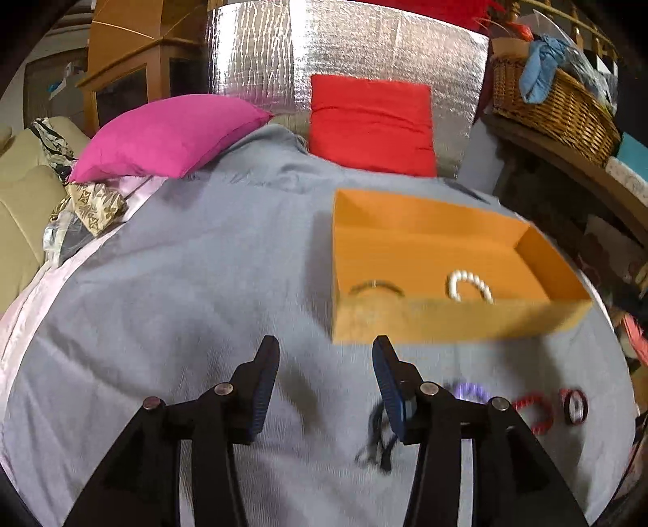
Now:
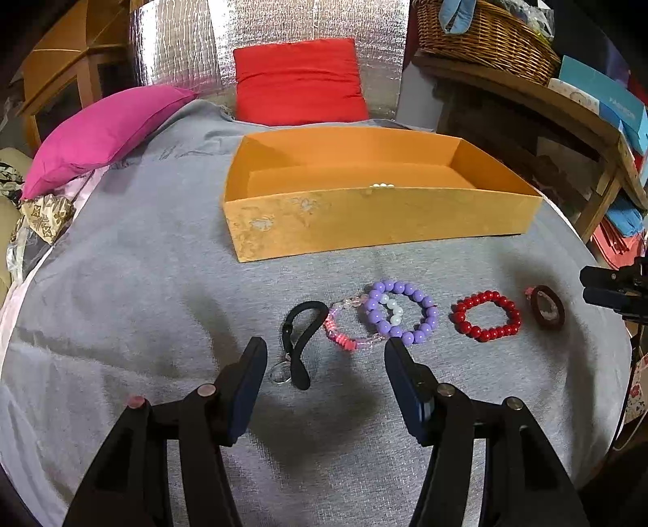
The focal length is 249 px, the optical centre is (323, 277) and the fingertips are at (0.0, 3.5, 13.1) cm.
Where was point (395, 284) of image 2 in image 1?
[470, 386]
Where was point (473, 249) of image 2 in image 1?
[530, 349]
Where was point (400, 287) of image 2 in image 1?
[474, 389]
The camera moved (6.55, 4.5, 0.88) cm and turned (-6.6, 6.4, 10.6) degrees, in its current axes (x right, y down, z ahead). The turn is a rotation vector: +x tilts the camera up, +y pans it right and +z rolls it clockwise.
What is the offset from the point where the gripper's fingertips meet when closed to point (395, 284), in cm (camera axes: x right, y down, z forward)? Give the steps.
In image 1: (470, 386)
Lens distortion: too large to triangulate
Depth by eye ~ 18.8 cm
Right of the camera ~ 5.6 cm
Down from the camera ~ 0.5 cm
From the fingertips = (right, down, depth) - fingertips = (5.6, 0.5, 18.8) - (0.0, 3.5, 13.1) = (5.6, -3.0, 5.7) cm
Between the fingers? no
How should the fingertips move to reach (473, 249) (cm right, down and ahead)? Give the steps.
In image 1: (530, 349)
Lens distortion: too large to triangulate
Depth by eye ~ 23.1 cm
Right of the camera ~ 16.1 cm
Down from the camera ~ -3.1 cm
From the fingertips = (right, down, depth) - fingertips = (16.1, -3.1, 23.1) - (0.0, 3.5, 13.1) = (16.1, -6.6, 10.0) cm
Between the fingers? no
